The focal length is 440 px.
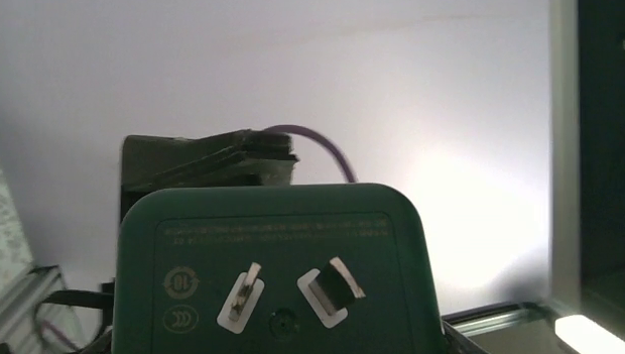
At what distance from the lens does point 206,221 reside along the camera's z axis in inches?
3.09

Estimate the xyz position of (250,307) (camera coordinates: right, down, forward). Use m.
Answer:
(-0.011, 0.022, 0.074)

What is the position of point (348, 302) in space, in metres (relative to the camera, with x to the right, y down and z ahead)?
(0.006, 0.021, 0.075)

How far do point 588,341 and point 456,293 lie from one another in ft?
0.89

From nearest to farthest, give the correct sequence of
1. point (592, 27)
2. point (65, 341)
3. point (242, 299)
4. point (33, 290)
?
point (242, 299), point (33, 290), point (65, 341), point (592, 27)

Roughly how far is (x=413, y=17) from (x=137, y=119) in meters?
0.49

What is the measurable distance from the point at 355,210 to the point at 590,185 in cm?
257.2

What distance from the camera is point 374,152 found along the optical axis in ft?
2.62

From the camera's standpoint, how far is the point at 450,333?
3.30 inches

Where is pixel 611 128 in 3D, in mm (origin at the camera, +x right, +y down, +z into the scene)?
(1414, -229, 2214)

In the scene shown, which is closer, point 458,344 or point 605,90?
point 458,344

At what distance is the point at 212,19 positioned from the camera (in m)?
0.69

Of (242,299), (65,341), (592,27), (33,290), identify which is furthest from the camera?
(592,27)

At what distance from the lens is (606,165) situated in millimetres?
2260

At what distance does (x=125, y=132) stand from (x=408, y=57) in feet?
1.63

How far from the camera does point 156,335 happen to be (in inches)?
2.76

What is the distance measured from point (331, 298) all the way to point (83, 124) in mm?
729

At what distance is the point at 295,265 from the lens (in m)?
0.08

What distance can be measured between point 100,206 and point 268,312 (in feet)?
2.43

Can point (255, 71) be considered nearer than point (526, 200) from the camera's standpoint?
Yes

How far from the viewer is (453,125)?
81.5 centimetres

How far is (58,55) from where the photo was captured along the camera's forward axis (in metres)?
0.66

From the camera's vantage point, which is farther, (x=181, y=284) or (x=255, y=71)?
(x=255, y=71)
